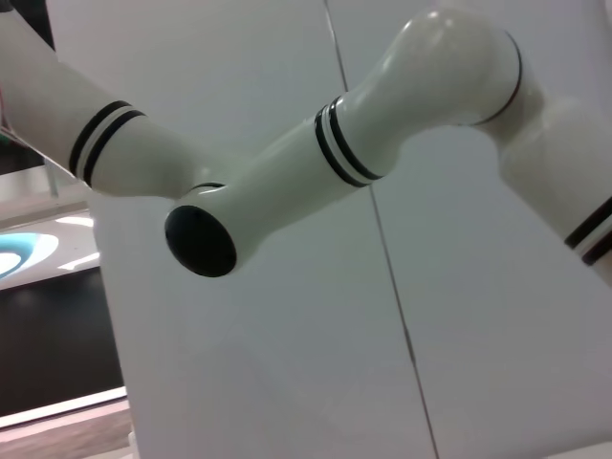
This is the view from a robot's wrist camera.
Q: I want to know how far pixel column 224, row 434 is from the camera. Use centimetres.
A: 78.5 centimetres.
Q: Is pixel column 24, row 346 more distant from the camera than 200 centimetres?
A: Yes.
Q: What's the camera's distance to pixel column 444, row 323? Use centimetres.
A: 80.6 centimetres.
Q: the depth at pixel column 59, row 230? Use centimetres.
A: 374.3 centimetres.
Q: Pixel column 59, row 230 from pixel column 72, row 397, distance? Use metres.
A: 1.343 metres.
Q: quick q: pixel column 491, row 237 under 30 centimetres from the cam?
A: No.
